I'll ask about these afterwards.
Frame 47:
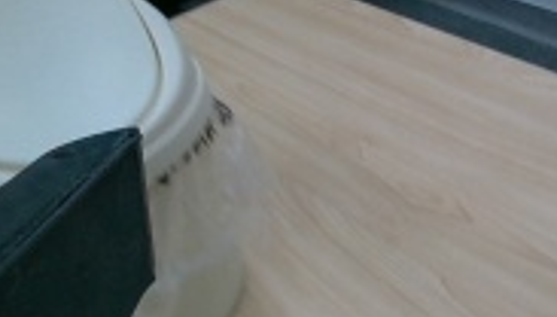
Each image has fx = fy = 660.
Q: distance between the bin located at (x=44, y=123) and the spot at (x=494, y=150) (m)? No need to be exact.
0.30 m
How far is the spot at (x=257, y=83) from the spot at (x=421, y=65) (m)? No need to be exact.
0.15 m
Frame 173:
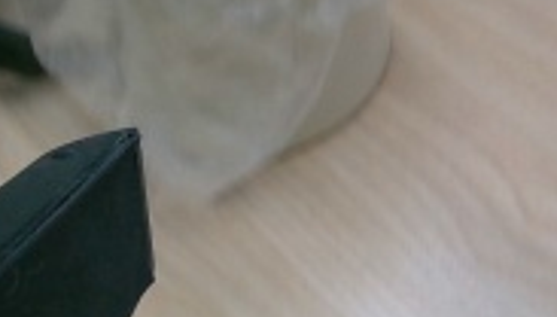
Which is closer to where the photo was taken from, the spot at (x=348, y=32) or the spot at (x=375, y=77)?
The spot at (x=348, y=32)
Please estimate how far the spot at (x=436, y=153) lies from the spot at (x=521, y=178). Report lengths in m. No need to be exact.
0.04 m
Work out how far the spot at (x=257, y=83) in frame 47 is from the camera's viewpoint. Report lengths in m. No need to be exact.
0.59 m
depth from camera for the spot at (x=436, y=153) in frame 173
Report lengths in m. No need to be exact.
0.27 m
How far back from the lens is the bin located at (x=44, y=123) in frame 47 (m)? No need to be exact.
0.30 m
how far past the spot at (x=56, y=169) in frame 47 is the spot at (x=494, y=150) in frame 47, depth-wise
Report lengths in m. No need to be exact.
0.38 m
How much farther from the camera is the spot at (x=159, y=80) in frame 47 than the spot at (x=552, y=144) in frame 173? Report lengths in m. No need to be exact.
0.05 m
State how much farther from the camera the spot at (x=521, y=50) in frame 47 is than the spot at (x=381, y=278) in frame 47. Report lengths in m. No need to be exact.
1.26 m
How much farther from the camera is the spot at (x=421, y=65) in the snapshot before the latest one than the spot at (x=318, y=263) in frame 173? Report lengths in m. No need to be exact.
0.32 m
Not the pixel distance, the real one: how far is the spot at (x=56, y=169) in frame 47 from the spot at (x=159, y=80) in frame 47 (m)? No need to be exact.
0.23 m
